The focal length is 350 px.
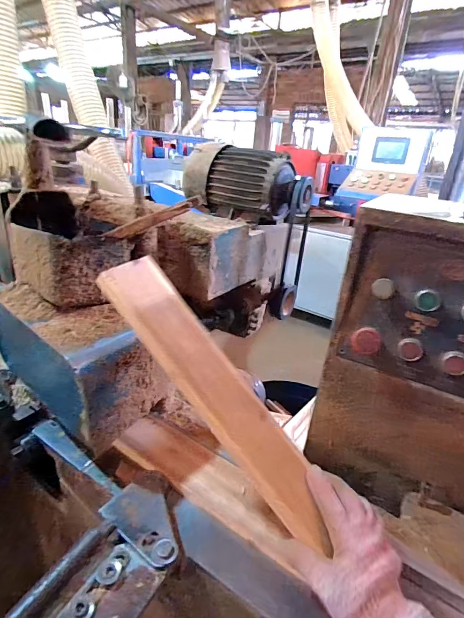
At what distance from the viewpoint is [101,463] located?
562 millimetres

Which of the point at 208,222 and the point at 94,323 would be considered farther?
the point at 208,222

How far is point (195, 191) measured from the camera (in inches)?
34.72

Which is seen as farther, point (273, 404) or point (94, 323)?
point (273, 404)

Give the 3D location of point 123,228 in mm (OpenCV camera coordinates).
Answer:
(-173, -130, 562)

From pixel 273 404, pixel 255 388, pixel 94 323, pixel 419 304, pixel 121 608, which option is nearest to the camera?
pixel 121 608

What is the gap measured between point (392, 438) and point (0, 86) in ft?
5.646

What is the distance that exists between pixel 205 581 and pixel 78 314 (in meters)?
0.403

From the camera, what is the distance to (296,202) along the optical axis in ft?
2.583

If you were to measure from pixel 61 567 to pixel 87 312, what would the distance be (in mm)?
326

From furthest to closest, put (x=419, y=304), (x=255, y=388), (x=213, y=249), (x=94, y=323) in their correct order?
(x=255, y=388) → (x=213, y=249) → (x=94, y=323) → (x=419, y=304)

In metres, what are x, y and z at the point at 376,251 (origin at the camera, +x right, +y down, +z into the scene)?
(0.201, -0.080, 0.488)

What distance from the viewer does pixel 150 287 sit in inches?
17.36

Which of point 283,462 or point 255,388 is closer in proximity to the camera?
point 283,462

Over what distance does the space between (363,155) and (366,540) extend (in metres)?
2.579

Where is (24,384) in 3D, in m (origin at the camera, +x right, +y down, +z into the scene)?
(-0.424, 0.154, 0.715)

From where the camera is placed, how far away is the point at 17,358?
2.247 feet

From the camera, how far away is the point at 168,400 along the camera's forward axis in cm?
68.1

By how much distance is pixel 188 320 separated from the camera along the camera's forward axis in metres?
0.458

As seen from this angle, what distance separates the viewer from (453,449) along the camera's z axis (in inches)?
20.17

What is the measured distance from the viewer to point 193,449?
1.971 ft

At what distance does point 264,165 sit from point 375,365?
1.693ft
